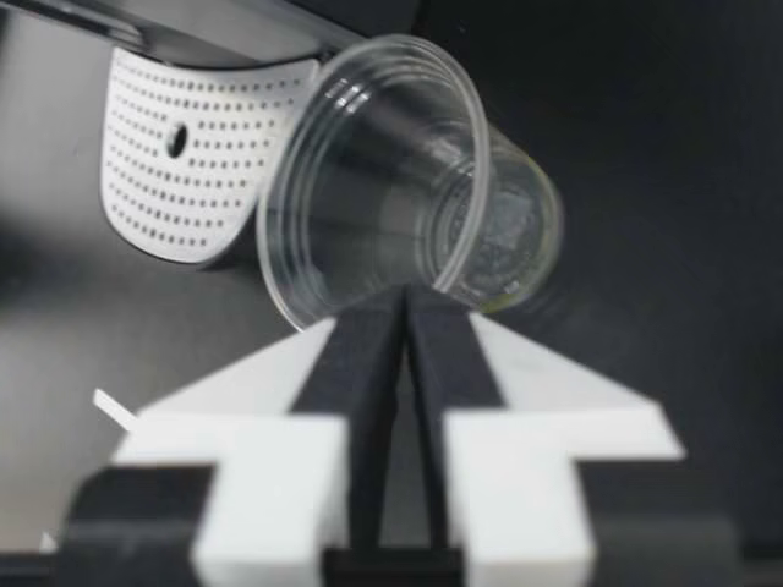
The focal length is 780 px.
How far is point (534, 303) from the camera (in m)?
0.26
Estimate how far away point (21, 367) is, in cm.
53.9
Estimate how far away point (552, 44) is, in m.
0.27
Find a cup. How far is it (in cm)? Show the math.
Pixel: (398, 188)
Edge pixels: (272, 189), (536, 164)
Size in the image = √((536 - 272)² + (189 - 164)²) = 265 px
Actual size ≈ 9.1 cm
Depth = focal length · actual size / size in the image = 780 · 9.1 / 265 = 26.8 cm
